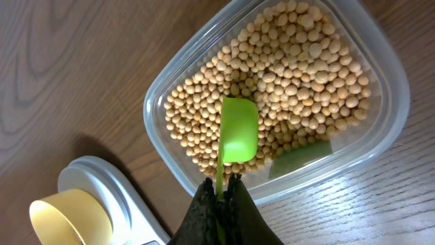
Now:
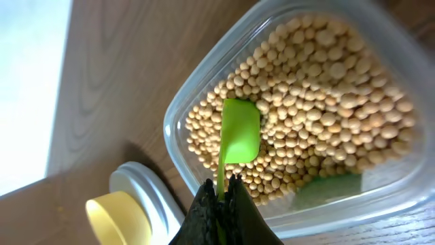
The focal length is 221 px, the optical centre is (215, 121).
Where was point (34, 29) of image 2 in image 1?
out of view
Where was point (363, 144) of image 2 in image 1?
[331, 114]
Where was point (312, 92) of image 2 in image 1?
[290, 71]
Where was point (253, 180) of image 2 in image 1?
hidden
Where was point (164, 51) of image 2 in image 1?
[132, 34]
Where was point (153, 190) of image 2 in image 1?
[115, 185]
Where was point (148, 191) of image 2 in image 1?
[109, 186]
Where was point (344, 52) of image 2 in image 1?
[320, 35]
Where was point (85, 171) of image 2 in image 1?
[19, 173]
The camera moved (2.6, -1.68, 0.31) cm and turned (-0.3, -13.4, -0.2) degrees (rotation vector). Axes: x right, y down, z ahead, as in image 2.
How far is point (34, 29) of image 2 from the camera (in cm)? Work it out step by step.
Match in image 1: out of view, so can't triangulate
Depth ~ 36.1 cm
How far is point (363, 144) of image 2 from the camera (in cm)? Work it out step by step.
Match in image 1: (331, 114)
Lens distortion: small
Corrected for the turn = (331, 114) rotated by (0.3, 13.4, 0.2) degrees = (408, 112)
Disparity in x = 408 - 363 = 45 px
Pixels from centre = 408 - 215 = 193 px
Depth = (focal length * move right - pixels from centre * move ahead) / disparity = (221 * 2.6 - 193 * 0.31) / 45 = (574.6 - 59.83) / 45 = 514.77 / 45 = 11.4 cm
